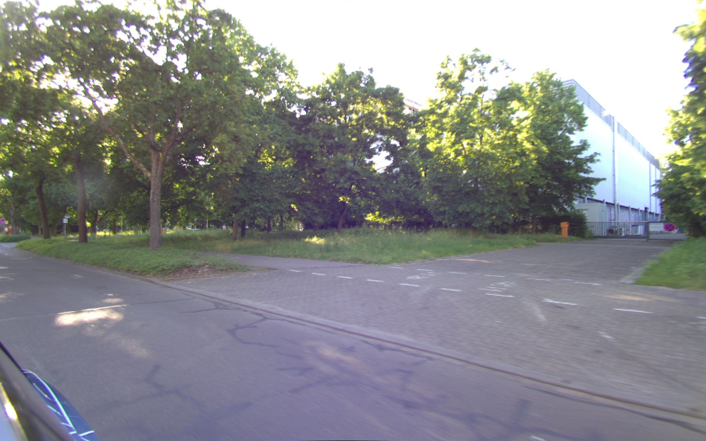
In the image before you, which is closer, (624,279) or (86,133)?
(624,279)

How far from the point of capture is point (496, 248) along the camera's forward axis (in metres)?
18.0

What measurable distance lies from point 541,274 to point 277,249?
11.5 m

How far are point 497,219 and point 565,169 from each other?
8.47m

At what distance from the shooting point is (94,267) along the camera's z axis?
1493cm

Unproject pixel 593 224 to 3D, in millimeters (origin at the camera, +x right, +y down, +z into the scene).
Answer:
(21240, 433, 31686)

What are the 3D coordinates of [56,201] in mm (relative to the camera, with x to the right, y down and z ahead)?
(-36969, -2205, 46556)

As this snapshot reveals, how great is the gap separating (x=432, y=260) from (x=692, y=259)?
23.0ft

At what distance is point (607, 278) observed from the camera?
855 centimetres

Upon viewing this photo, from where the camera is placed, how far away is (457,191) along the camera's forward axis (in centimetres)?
2179

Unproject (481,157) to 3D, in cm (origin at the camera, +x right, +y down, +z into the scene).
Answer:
(768, -347, 2102)

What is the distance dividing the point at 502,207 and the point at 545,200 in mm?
8108

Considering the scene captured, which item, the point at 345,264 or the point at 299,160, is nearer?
the point at 345,264

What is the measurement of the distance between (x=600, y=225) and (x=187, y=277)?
111ft

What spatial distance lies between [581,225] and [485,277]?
2318 centimetres

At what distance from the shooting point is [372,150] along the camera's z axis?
2117cm

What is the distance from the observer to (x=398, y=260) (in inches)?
504

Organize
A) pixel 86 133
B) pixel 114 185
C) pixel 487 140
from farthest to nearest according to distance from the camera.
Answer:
pixel 114 185
pixel 487 140
pixel 86 133

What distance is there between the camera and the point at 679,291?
6.85m

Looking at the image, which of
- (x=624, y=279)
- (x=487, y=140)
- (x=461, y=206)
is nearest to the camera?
(x=624, y=279)

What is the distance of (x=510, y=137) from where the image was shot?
21390 millimetres

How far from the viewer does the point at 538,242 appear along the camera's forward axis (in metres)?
23.9

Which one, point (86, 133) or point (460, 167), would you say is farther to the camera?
point (460, 167)
